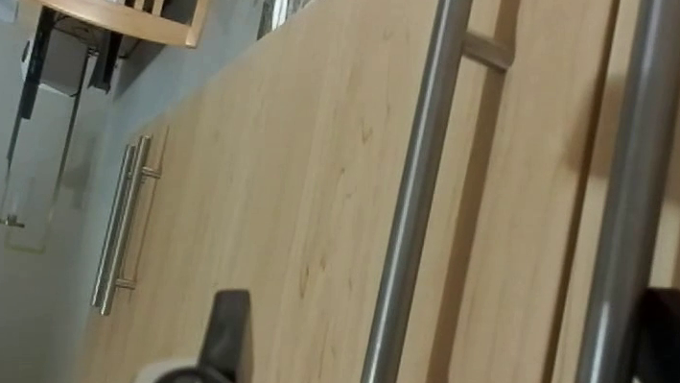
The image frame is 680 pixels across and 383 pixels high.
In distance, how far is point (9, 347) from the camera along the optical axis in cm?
422.2

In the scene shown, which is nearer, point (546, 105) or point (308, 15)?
point (546, 105)

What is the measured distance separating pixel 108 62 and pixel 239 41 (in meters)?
1.69

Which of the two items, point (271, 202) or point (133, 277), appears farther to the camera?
point (133, 277)

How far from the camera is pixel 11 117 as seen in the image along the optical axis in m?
4.33

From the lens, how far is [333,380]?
31.2 centimetres

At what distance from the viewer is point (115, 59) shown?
11.084 ft

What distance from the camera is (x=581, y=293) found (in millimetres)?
204

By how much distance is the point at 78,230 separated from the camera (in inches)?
170.65

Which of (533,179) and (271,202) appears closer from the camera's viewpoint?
(533,179)

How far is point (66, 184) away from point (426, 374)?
441.3 centimetres

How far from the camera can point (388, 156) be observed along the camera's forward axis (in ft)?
1.05

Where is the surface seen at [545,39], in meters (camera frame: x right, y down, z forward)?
(0.069, -0.051, 0.247)

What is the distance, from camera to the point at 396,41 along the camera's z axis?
344mm

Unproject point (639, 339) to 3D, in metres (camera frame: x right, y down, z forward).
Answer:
(0.065, 0.032, 0.154)

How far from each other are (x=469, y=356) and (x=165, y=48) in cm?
282.9

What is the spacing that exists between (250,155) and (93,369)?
19.50 inches

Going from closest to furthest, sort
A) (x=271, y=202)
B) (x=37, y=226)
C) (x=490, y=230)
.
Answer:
(x=490, y=230), (x=271, y=202), (x=37, y=226)

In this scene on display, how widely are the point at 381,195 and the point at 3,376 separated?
4.56 meters

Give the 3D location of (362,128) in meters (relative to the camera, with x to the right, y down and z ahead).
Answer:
(0.011, -0.031, 0.352)

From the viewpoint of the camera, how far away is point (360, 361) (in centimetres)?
29.7

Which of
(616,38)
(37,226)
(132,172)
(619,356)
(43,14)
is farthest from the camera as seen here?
(37,226)

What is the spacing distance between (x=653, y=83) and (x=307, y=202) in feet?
0.81
